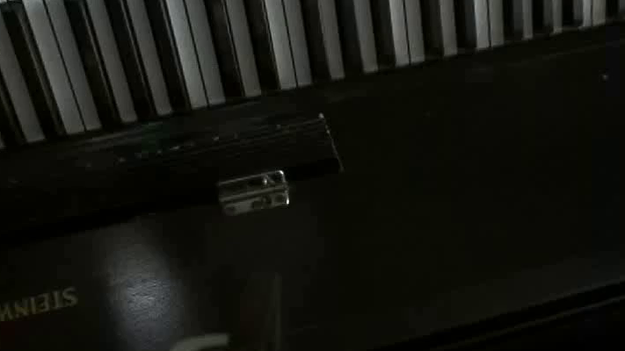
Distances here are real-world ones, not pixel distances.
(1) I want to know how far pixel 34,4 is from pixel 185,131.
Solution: About 13 centimetres apart.
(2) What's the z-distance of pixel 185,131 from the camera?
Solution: The depth is 48 centimetres.
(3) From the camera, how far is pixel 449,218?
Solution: That's 39 centimetres.
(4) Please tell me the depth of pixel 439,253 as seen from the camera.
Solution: Maybe 37 centimetres.
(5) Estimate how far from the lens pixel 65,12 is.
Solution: About 47 centimetres.
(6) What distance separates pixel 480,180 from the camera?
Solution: Pixel 480,180 sits about 41 centimetres away.
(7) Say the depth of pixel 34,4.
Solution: Approximately 47 centimetres.
